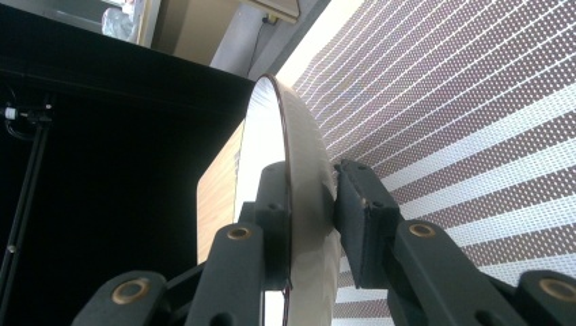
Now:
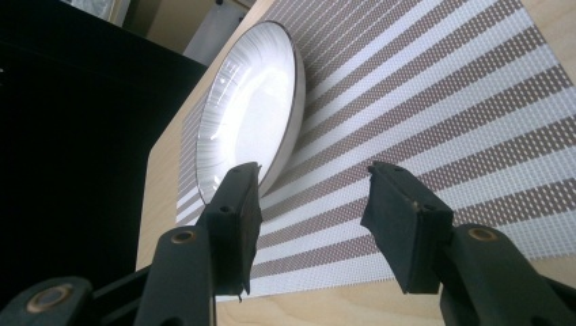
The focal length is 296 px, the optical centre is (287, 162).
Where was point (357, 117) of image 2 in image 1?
[518, 216]
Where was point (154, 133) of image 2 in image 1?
[194, 148]
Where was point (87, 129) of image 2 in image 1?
[132, 153]
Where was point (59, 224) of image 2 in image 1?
[118, 249]
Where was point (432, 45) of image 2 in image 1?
out of view
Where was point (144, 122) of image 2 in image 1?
[184, 139]
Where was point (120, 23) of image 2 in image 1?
[149, 43]
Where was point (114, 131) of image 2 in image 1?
[157, 151]
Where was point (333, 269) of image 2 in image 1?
out of view
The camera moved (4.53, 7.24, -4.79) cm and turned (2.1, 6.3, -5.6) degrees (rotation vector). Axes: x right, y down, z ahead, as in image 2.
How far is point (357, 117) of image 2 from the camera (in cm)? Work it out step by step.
Same point in image 1: (518, 216)
Lens distortion: small
Without the rotation = (518, 216) rotated by (-2.1, -6.3, 5.6) degrees = (465, 242)
Disparity in y = 242 − 117 = 125 px
Pixels from centre = 242 − 162 = 80 px
Depth = (focal length × move down − pixels from centre × move ahead) ÷ disparity = (296 × 7.24 − 80 × (-4.79)) ÷ 125 = (2143.04 − (-383.2)) ÷ 125 = 2526.24 ÷ 125 = 20.2 cm
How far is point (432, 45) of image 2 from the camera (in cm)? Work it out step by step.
Same point in image 1: out of view, so can't triangulate
Depth by eye ≈ 16.7 cm
